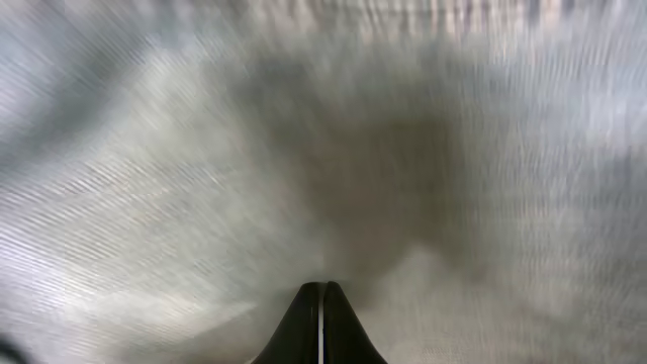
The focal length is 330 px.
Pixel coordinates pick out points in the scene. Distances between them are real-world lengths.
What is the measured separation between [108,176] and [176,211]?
1.7 centimetres

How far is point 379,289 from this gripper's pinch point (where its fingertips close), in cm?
1.9

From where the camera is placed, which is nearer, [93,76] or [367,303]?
[93,76]

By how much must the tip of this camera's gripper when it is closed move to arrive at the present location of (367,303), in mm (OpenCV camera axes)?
(14, 4, 7)

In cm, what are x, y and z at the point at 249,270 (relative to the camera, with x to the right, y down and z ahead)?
(-2.0, 2.4, 8.9)

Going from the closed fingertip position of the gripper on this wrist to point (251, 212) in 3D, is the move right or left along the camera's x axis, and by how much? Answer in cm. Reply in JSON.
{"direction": "left", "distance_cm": 1.8}

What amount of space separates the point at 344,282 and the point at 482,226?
0.142 ft

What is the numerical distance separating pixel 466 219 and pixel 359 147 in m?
0.04

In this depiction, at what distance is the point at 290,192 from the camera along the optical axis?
3.27 inches

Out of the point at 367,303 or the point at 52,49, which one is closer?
the point at 52,49

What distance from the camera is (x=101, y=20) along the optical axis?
0.06 m

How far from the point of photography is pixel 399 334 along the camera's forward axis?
0.11 metres

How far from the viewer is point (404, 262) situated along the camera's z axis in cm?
9.7

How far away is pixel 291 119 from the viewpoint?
0.248ft

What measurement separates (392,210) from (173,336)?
70mm

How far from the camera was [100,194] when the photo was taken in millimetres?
74

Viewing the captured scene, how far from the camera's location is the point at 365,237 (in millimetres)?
91

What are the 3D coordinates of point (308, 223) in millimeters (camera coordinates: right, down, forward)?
(-4, 11, 87)

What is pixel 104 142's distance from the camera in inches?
2.80

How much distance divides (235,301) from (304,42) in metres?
0.07

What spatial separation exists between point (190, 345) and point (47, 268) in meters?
0.04

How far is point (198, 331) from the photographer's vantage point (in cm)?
9.3

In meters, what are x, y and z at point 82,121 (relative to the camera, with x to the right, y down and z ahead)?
(-0.051, -0.013, 0.069)
